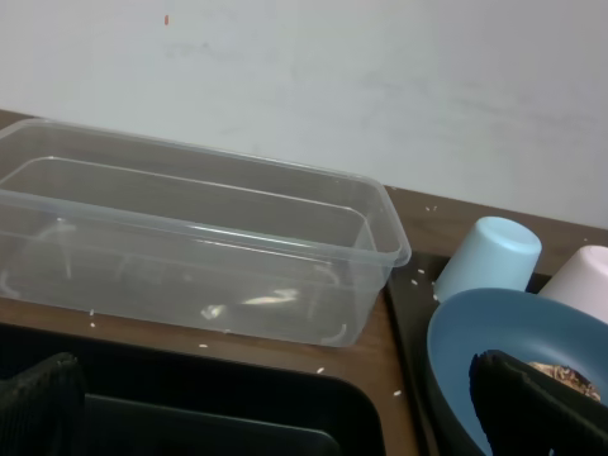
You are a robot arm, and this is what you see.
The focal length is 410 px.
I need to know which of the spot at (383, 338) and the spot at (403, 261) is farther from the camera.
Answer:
the spot at (383, 338)
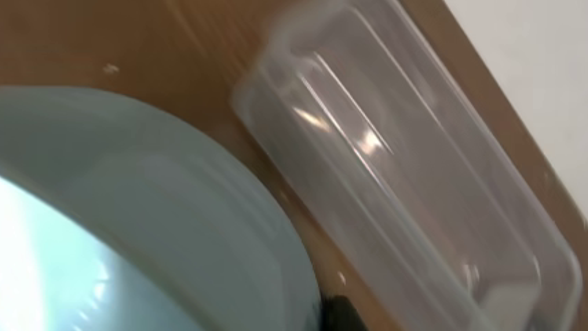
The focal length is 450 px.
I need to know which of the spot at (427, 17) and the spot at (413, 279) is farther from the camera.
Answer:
the spot at (427, 17)
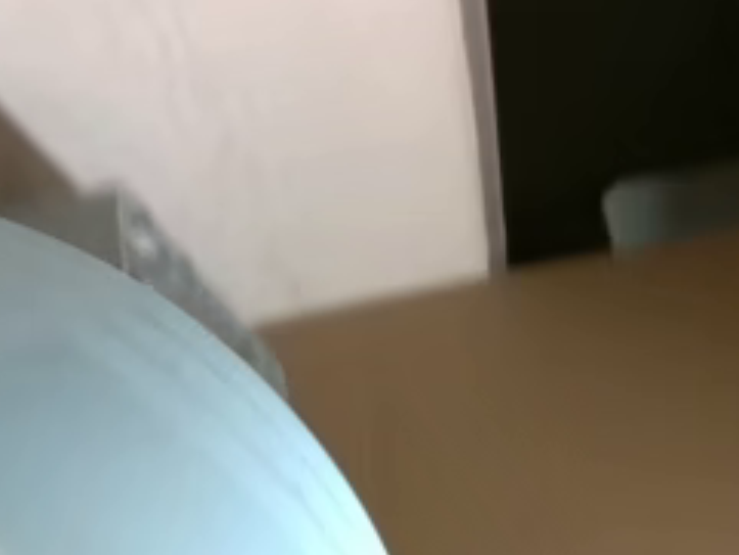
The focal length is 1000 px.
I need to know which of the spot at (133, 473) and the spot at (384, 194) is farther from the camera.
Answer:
the spot at (384, 194)
